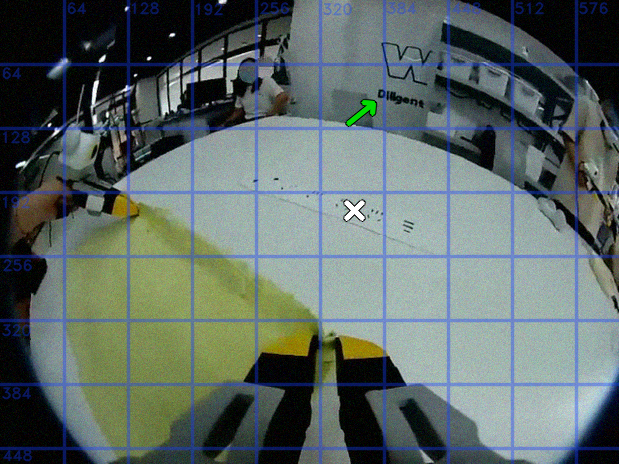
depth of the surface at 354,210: 0.25 meters
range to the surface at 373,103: 1.87 meters
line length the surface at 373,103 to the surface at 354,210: 2.29 meters
